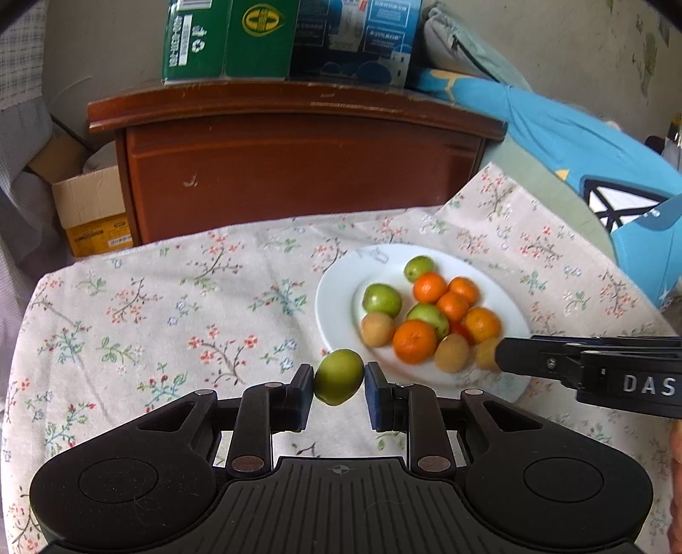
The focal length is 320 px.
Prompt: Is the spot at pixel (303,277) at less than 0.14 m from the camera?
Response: no

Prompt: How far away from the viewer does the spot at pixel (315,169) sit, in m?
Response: I'd estimate 0.32 m.

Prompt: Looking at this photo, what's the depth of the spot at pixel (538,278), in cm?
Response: 35 cm or so.

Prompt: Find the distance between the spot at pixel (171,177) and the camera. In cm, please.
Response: The camera is 26 cm from the spot at pixel (171,177).

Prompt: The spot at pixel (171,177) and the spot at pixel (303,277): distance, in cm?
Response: Around 16 cm.

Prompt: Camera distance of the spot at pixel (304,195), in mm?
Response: Roughly 339 mm from the viewpoint.

